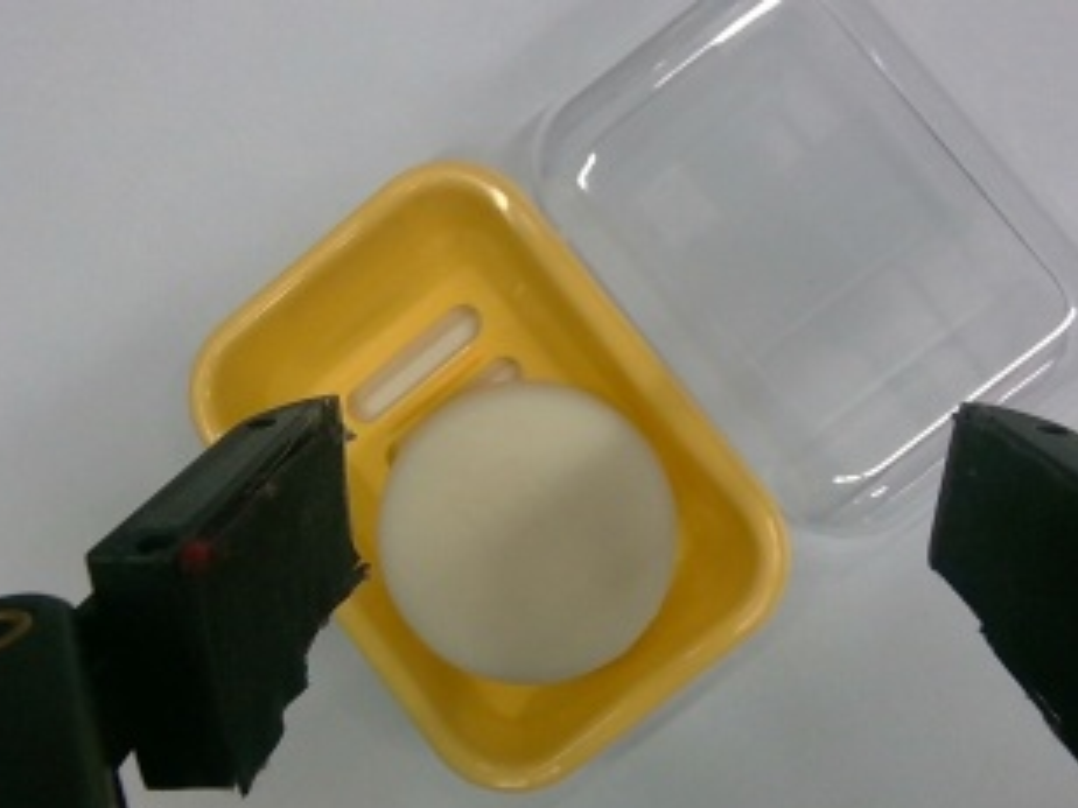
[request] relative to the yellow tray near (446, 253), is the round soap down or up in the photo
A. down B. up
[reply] A.
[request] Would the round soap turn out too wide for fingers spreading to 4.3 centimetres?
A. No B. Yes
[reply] B.
